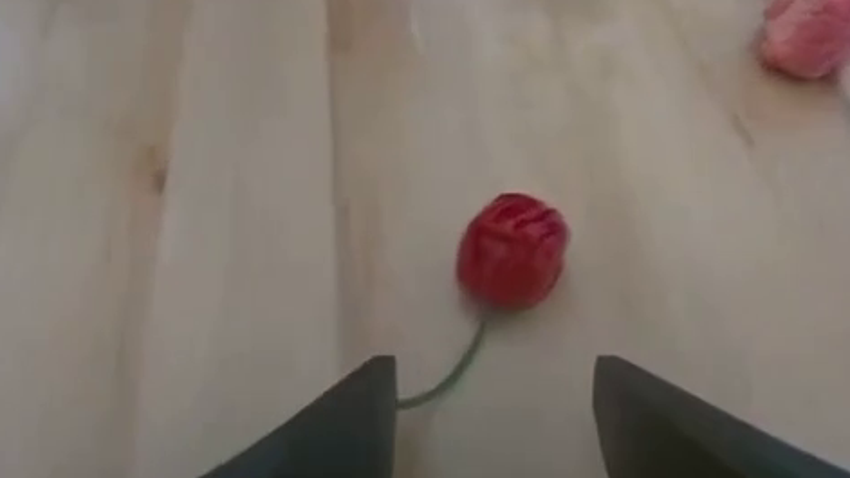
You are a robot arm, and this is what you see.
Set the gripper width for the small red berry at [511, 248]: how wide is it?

0.023 m

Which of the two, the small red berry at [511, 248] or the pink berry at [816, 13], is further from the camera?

the pink berry

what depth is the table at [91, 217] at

0.154 m

